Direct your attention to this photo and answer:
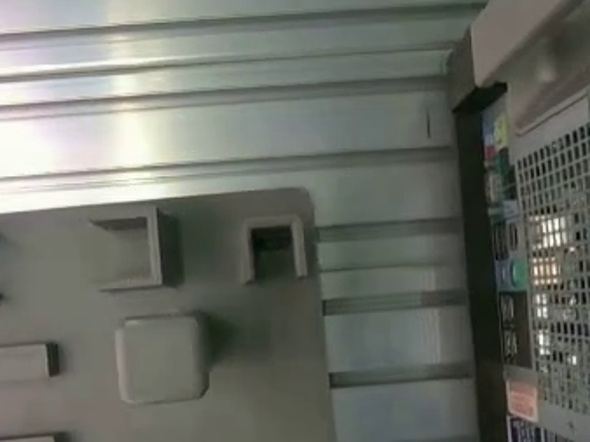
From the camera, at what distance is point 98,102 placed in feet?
1.25

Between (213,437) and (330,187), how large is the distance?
0.484ft

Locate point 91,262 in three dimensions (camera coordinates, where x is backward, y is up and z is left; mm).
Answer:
(-361, -22, 107)

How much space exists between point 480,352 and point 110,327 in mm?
193

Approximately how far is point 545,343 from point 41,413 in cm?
25.2

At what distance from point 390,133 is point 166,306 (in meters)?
0.15

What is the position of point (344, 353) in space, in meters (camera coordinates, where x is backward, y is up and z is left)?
(-0.371, -0.072, -0.027)

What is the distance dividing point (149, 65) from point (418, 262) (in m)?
0.18

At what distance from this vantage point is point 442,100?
38.9 centimetres

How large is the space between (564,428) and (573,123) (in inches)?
4.99

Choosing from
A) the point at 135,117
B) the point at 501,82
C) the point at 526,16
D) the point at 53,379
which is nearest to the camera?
the point at 526,16

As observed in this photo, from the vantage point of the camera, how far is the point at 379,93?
388 mm

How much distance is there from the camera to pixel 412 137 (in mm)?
386

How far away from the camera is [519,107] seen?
0.32 m

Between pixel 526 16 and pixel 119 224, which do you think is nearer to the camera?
pixel 526 16

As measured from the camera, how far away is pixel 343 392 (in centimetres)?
36.9

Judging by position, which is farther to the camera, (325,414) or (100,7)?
(100,7)

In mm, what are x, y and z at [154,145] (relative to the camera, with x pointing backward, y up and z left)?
(-379, 40, 77)

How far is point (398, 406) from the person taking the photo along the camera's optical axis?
0.37 meters

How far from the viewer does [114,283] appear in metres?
0.32

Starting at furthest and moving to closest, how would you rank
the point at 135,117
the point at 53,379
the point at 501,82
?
the point at 135,117
the point at 53,379
the point at 501,82

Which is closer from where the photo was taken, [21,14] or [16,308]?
[16,308]

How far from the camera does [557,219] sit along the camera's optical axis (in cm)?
28.8
